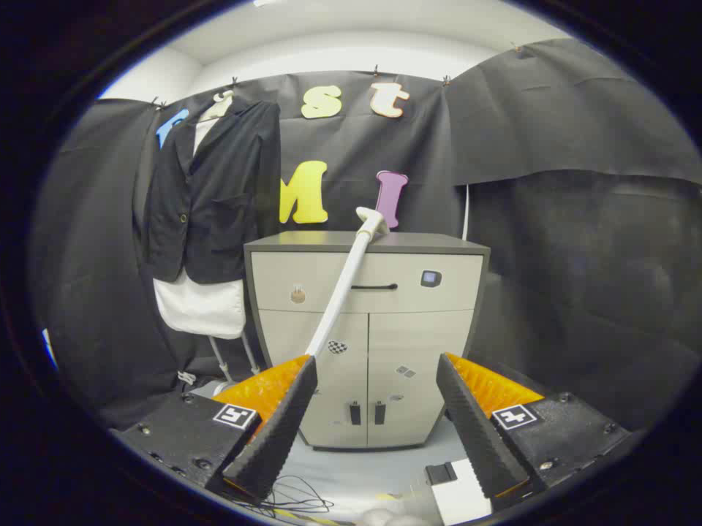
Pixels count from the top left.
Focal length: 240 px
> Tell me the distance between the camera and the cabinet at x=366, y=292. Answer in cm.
48.7 cm
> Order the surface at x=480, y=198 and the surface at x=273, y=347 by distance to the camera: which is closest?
the surface at x=273, y=347
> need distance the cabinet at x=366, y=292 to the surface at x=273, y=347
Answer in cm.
27.3 cm
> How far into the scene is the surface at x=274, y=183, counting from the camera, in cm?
59.7 cm
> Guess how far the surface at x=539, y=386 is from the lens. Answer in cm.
54.6 cm
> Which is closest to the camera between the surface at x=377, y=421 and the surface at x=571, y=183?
the surface at x=571, y=183
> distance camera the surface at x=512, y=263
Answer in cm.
73.5 cm
